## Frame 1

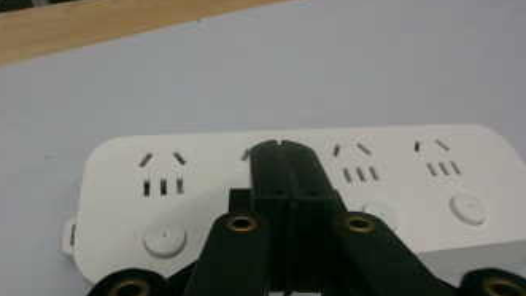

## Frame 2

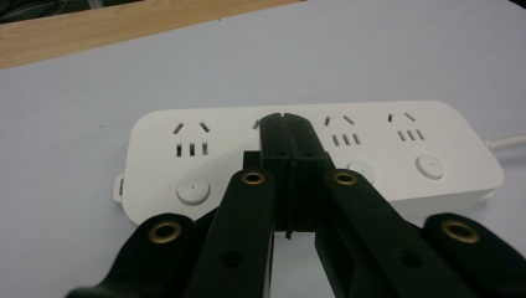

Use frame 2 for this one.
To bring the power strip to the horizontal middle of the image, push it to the left.
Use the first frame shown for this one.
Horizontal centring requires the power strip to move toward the left.
